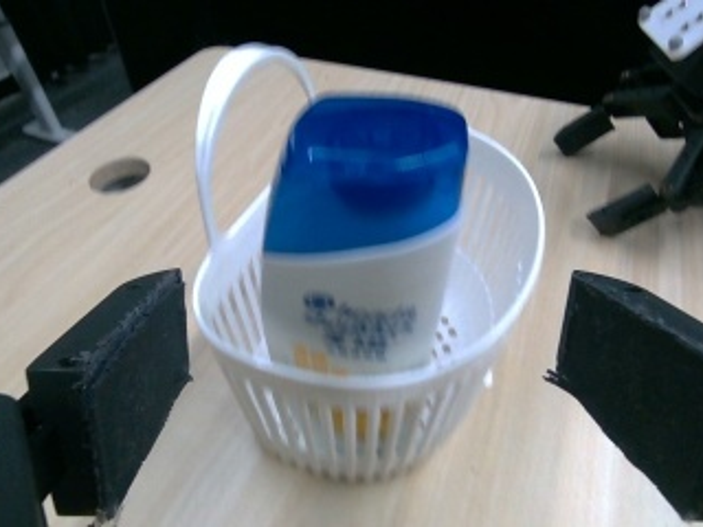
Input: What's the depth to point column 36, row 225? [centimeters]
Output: Around 33.9 cm.
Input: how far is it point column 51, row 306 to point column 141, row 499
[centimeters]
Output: Around 14.3 cm.
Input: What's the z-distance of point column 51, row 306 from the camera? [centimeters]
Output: Around 28.7 cm.
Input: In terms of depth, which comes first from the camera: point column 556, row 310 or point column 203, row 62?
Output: Point column 556, row 310.
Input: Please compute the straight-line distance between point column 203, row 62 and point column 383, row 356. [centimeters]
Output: Around 47.5 cm.
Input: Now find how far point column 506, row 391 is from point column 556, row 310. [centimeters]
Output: Around 6.6 cm.
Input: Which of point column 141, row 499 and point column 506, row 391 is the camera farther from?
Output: Point column 506, row 391.
